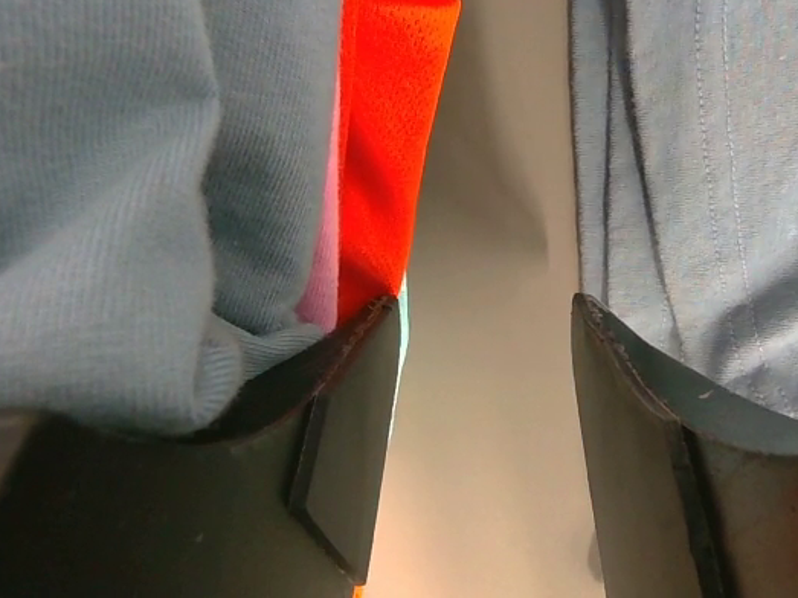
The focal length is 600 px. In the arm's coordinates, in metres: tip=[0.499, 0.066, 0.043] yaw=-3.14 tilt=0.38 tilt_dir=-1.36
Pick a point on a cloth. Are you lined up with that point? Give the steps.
Cloth: pixel (765, 49)
Where the gripper would land: (489, 268)
Offset right in the picture ≈ 0.060 m
Offset up in the picture ≈ 0.062 m
Picture right, in the arm's axes = (cos(yaw), sin(yaw)) = (cos(-3.14), sin(-3.14)) = (-1.000, -0.002)
Picture up, in the arm's axes = (-sin(yaw), cos(yaw)) = (0.002, -1.000)
Move = offset right * picture right + offset up * picture up = 0.060 * (-1.000, -0.002) + 0.062 * (0.002, -1.000) = (-0.060, -0.062) m
New position = tip + move = (0.499, 0.066) + (-0.060, -0.062) = (0.439, 0.004) m
Length of the move = sqrt((-0.060)^2 + (-0.062)^2) = 0.086 m
Lined up (within 0.02 m)? 0.086 >= 0.02, so no
